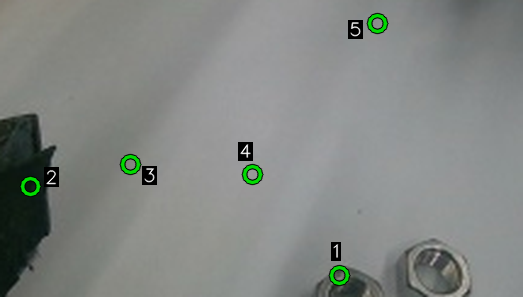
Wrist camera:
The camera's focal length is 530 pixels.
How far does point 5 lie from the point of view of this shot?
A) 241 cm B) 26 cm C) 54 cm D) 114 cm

B

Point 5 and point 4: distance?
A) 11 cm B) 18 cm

A

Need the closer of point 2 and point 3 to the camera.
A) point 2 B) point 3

A

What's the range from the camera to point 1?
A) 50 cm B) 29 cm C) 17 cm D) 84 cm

C

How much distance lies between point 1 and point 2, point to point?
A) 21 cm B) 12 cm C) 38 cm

B

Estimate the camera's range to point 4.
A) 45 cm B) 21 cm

B

